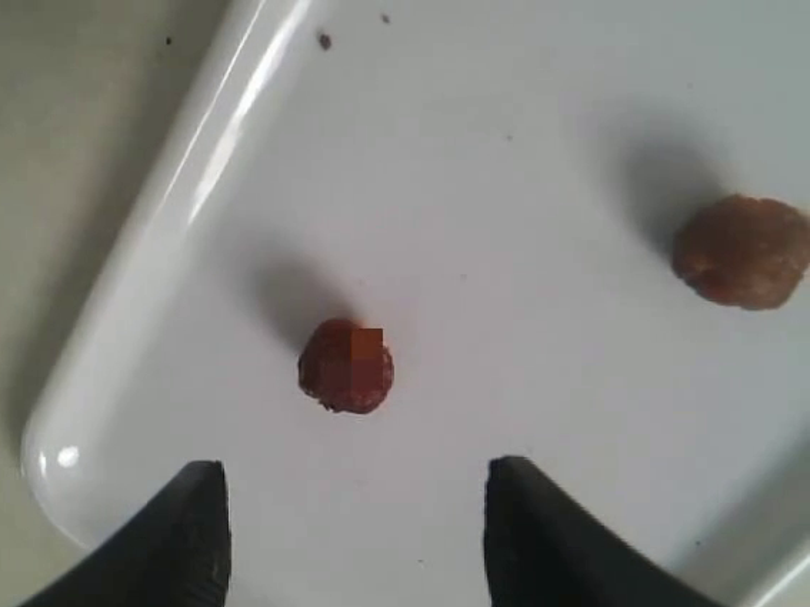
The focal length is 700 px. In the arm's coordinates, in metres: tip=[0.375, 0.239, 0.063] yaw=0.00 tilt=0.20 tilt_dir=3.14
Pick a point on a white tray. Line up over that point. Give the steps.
White tray: at (472, 174)
Going straight down, the gripper lands at: (409, 344)
Gap right in the image ≈ 0.013 m
Gap up in the image ≈ 0.045 m
Image right, in the arm's axes = (cos(yaw), sin(yaw)) = (cos(0.00), sin(0.00)) = (1.000, 0.000)
Image up, in the arm's axes = (-sin(yaw), cos(yaw)) = (0.000, 1.000)
Move = gap right × image right + gap up × image up = 0.013 × (1.000, 0.000) + 0.045 × (0.000, 1.000) = (0.013, 0.045) m
New position = tip + move = (0.375, 0.239) + (0.013, 0.045) = (0.388, 0.284) m
Distance to move = √(0.013² + 0.045²) = 0.047 m
Lined up already (within 0.02 m)? 0.047 ≥ 0.02, so no
